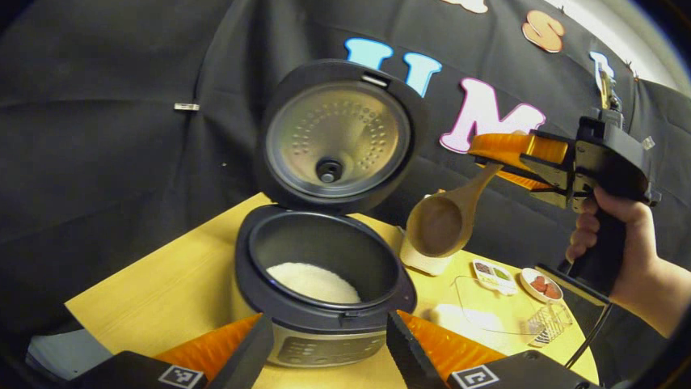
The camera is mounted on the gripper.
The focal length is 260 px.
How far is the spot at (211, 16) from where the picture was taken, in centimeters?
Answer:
60.6 centimeters.
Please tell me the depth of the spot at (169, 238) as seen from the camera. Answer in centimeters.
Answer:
81.0 centimeters.
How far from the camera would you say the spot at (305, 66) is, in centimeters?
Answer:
26.0 centimeters.
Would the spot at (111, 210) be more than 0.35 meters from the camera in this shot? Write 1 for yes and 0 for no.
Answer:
1
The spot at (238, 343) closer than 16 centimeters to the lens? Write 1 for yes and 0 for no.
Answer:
1
